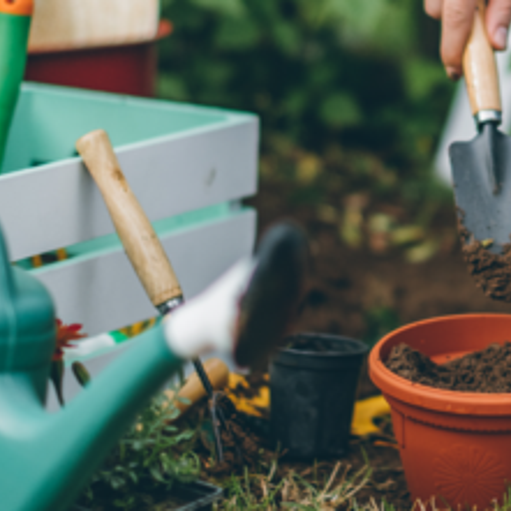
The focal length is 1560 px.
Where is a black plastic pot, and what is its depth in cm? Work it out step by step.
Position in the image: (315, 394)
Edges: (301, 458), (324, 334)
Apparent span = sqrt((324 - 301)^2 + (458 - 334)^2) = 126 px
Actual span ≈ 10.2 cm
Depth = focal length * actual span / apparent span = 1560 * 10.2 / 126 = 126.3 cm
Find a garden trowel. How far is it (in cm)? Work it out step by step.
Position in the image: (142, 246)
Edges: (89, 132), (223, 458)
Apparent span = sqrt((223 - 89)^2 + (458 - 132)^2) = 352 px
Actual span ≈ 26.6 cm
Depth = focal length * actual span / apparent span = 1560 * 26.6 / 352 = 117.9 cm
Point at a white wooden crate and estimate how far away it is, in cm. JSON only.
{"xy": [19, 200], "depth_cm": 116.0}
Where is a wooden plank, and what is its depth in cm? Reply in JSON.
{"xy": [17, 195], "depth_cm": 115.7}
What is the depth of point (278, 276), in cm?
82.2
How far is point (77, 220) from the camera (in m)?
1.217
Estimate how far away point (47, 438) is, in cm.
86.2
